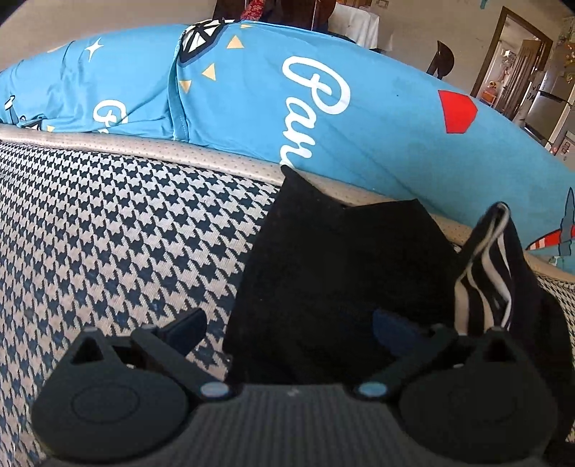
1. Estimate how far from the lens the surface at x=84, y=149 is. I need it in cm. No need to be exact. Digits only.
28
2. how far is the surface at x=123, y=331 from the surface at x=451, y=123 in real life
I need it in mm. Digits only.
385
